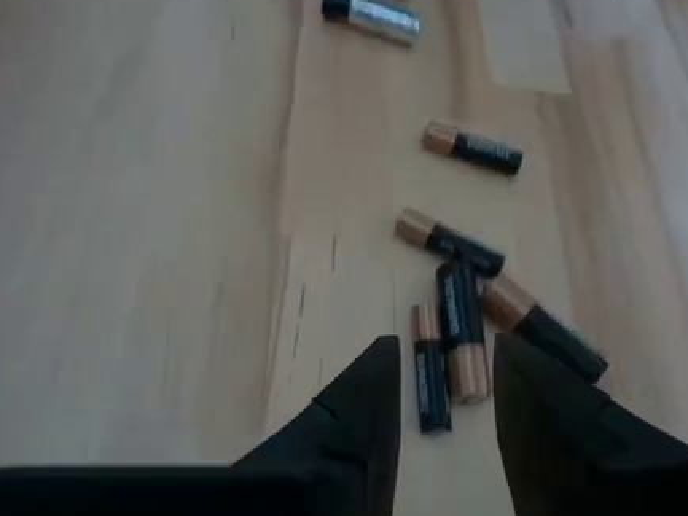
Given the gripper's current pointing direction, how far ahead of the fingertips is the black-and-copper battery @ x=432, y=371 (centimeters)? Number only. 4.9
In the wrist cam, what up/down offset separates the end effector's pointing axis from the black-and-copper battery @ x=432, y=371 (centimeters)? down 3.5
